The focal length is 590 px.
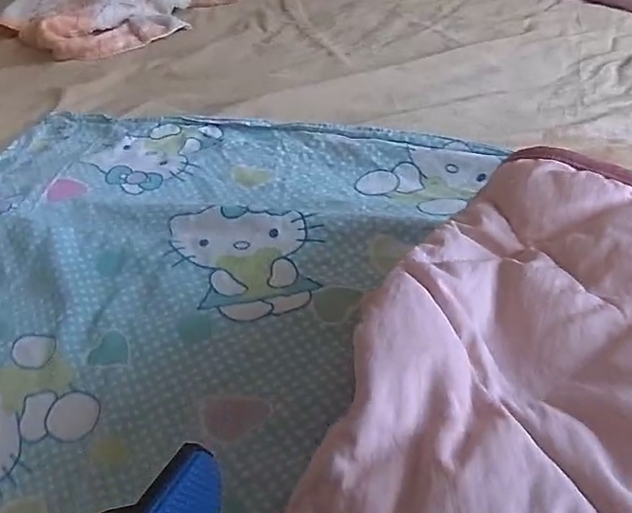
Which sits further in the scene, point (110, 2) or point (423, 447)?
point (110, 2)

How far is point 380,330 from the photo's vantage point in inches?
7.77

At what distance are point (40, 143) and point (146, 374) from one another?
329 mm

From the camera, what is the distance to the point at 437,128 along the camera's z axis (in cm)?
49.9

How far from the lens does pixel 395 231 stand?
37.2 centimetres

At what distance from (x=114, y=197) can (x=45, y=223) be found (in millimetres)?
67

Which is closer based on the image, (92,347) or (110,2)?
(92,347)

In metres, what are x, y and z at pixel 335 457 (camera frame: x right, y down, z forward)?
(0.004, 0.058, 0.165)

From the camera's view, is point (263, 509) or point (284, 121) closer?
point (263, 509)

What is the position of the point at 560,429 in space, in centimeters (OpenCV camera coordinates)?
(7.3, 5.3, 16.4)

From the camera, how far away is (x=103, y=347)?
318mm

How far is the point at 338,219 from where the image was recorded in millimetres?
384

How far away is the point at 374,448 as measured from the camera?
0.545 ft

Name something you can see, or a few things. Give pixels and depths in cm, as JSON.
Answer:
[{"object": "beige wrinkled cover", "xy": [457, 55], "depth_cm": 64.7}, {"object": "pale blue cartoon-cat printed sheet", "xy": [73, 303], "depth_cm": 34.2}]

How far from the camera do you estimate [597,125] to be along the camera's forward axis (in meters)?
0.512

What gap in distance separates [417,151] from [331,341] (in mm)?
198

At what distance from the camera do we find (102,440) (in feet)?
0.890

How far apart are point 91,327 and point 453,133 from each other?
0.331 meters
